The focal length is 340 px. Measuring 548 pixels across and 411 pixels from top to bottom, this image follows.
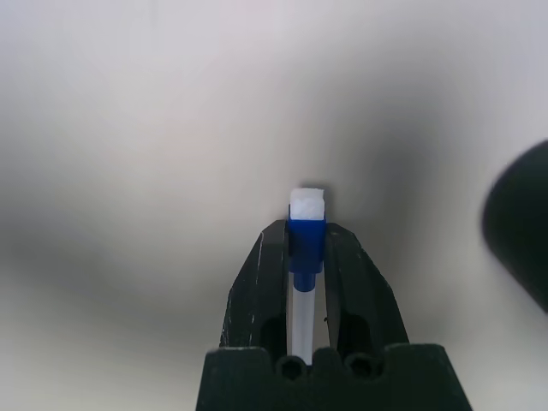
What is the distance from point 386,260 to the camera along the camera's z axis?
0.144 m

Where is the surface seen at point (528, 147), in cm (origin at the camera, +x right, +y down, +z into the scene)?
(9.4, -2.0, 12.2)

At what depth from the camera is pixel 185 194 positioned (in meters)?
0.133

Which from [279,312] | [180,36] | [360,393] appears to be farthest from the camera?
[180,36]

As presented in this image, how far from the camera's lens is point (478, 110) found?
0.116 metres

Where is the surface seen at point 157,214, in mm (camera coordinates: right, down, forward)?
(-45, 5, 137)

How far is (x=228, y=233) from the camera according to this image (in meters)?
0.140

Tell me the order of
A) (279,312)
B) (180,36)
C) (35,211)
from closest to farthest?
(279,312) < (180,36) < (35,211)

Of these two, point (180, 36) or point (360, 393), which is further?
point (180, 36)

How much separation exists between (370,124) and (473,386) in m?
0.155

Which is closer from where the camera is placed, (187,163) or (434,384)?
(434,384)

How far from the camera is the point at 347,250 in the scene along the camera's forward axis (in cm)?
10.2

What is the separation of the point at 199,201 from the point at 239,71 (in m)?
0.051

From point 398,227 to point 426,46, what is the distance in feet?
0.218

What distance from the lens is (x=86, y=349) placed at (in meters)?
0.172

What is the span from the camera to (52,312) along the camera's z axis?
16.1cm

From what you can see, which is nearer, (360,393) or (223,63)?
(360,393)

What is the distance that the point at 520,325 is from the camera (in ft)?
0.516

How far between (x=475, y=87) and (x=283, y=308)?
0.320 ft

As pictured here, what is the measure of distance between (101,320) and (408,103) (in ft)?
0.541

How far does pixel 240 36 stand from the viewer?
108mm

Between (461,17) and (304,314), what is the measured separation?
11.8 cm

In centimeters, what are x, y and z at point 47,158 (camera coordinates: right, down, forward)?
(-8.4, -1.7, 12.8)
